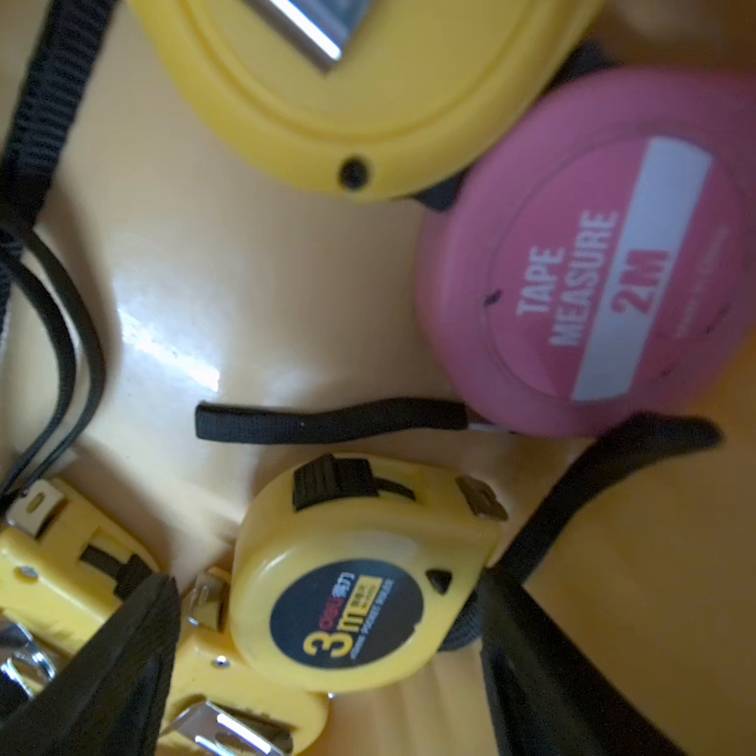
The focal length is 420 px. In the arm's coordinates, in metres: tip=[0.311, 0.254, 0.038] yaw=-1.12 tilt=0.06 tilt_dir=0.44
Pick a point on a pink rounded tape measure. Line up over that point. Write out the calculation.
Pink rounded tape measure: at (603, 256)
Spot straight below the gripper: (326, 579)
Error right in the picture ~ 0.049 m
Error up in the picture ~ 0.071 m
Picture right, in the arm's axes = (cos(yaw), sin(yaw)) = (cos(-1.12), sin(-1.12)) = (0.436, -0.900)
Picture up, in the arm's axes = (-sin(yaw), cos(yaw)) = (0.900, 0.436)
Move = error right * picture right + error up * picture up = 0.049 * (0.436, -0.900) + 0.071 * (0.900, 0.436) = (0.085, -0.013) m
Goal = tip + move = (0.311, 0.254) + (0.085, -0.013) = (0.396, 0.241) m
Length of the move = sqrt(0.085**2 + (-0.013)**2) = 0.086 m
Lined up already (within 0.02 m)? 0.086 >= 0.02, so no
